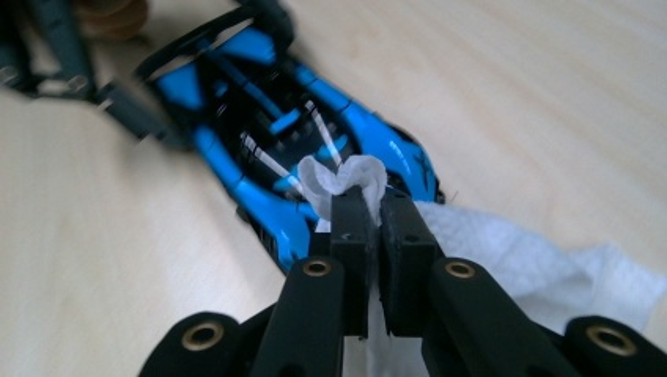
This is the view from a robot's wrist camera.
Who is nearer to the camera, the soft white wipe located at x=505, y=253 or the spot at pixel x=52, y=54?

the soft white wipe located at x=505, y=253

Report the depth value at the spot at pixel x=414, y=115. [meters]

roughly 0.162 m

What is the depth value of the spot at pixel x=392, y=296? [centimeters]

roughly 7.3 cm

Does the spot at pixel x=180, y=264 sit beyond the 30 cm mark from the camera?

no

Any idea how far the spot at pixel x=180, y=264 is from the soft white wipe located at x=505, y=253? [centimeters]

roughly 12.0 cm

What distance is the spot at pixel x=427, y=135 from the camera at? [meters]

roughly 0.155 m

